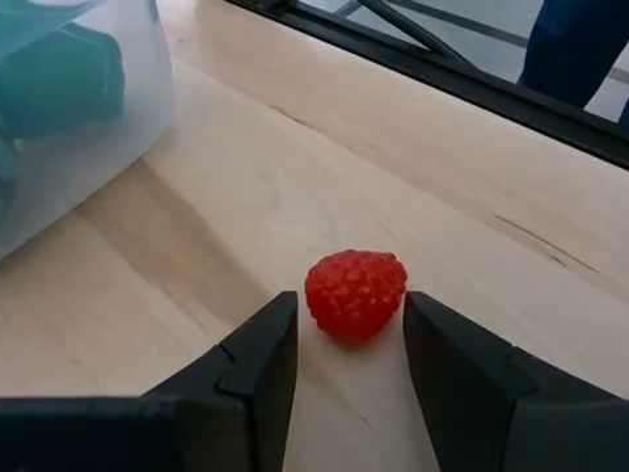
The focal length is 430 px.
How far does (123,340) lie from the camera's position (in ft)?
0.401

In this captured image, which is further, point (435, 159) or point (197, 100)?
point (197, 100)

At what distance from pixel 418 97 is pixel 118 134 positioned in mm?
117

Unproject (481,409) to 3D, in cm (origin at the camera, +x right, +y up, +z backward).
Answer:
(2.7, -2.8, -6.6)

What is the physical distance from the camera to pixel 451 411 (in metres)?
0.077

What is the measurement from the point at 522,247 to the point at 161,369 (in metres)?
0.112

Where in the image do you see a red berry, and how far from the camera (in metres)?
(354, 294), 0.103 metres

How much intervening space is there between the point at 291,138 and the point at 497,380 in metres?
0.126

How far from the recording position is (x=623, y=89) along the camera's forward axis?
1.221 m

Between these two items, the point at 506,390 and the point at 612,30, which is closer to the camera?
the point at 506,390

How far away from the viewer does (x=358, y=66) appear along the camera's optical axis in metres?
0.190

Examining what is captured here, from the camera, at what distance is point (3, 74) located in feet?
0.348

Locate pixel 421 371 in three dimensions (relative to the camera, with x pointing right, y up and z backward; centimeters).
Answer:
(2.3, -3.0, -9.2)

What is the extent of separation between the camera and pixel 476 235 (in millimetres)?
134

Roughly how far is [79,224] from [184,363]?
6.8cm

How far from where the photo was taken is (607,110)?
3.842ft

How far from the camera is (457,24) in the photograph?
150.2 centimetres

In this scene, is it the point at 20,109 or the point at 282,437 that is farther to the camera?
the point at 20,109
